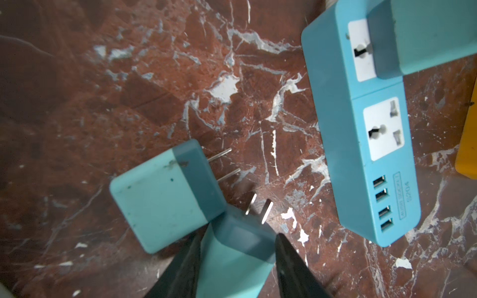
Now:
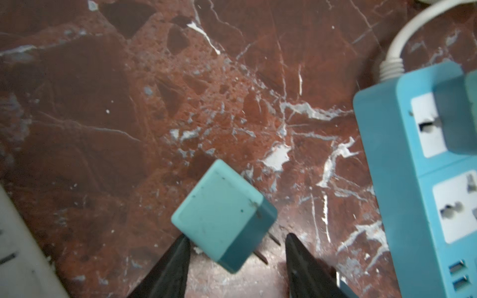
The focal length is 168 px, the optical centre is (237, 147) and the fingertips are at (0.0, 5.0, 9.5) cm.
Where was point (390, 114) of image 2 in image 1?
[331, 40]
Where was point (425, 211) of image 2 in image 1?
[357, 132]
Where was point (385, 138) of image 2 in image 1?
[327, 68]
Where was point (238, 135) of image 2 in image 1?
[181, 60]
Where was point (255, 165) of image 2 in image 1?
[201, 95]
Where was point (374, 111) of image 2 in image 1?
[318, 41]
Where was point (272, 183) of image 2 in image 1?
[220, 116]
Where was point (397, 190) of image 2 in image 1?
[336, 119]
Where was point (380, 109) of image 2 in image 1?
[323, 37]
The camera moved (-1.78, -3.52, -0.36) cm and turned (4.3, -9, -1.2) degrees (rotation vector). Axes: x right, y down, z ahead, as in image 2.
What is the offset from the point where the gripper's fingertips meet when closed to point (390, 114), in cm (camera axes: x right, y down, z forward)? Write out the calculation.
In image 1: (331, 40)
Lens distortion: small
Corrected for the turn = (331, 40) rotated by (-4.3, 9, 1.2) degrees = (366, 49)
Shift in y = 49 − 114 = -65 px
Pixels from centre = 49 − 147 = -98 px
Depth = (focal length × move down − pixels from centre × move ahead) ÷ shift = (168 × (-3.52) − (-98) × (-0.36)) ÷ (-65) = (-591.36 − 35.28) ÷ (-65) = -626.64 ÷ (-65) = 9.6 cm
Right of the camera = (x − centre x) × depth ÷ focal length = (390 − 237) × 9.6 ÷ 168 = 8.7 cm
Down from the camera = (y − centre y) × depth ÷ focal length = (114 − 147) × 9.6 ÷ 168 = -1.9 cm
Offset = (right, down, depth) − fingertips = (8.7, -1.9, 9.6) − (0.0, 5.0, 9.5) = (8.7, -6.9, 0.1) cm
Between the fingers? no
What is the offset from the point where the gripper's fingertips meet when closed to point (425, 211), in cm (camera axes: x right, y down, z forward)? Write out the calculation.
In image 1: (357, 132)
Lens distortion: small
Corrected for the turn = (357, 132) rotated by (-4.3, 9, 1.2) degrees = (402, 147)
Shift in y = 147 − 211 = -64 px
Pixels from centre = 147 − 147 = 0 px
Depth = (focal length × move down − pixels from centre × move ahead) ÷ shift = (168 × (-3.52) − 0 × (-0.36)) ÷ (-64) = (-591.36 − 0) ÷ (-64) = -591.36 ÷ (-64) = 9.2 cm
Right of the camera ≈ 10.4 cm
Down from the camera ≈ 3.3 cm
Offset = (right, down, depth) − fingertips = (10.4, 3.3, 9.2) − (0.0, 5.0, 9.5) = (10.4, -1.7, -0.3) cm
Between the fingers? no
